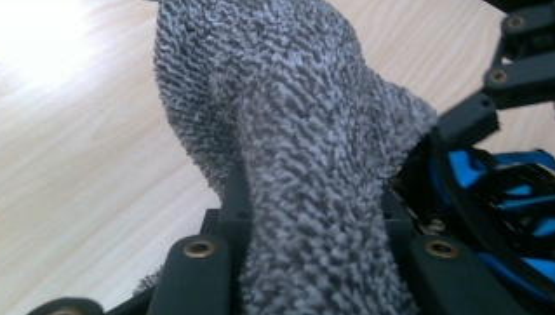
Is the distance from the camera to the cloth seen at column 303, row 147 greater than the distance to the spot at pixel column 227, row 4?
No.
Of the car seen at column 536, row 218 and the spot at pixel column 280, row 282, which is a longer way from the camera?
The car seen at column 536, row 218.
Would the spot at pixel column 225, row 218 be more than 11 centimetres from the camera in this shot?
No.
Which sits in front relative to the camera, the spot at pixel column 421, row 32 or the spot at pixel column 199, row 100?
The spot at pixel column 199, row 100.
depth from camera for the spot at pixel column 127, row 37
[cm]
Around 28.2 centimetres.
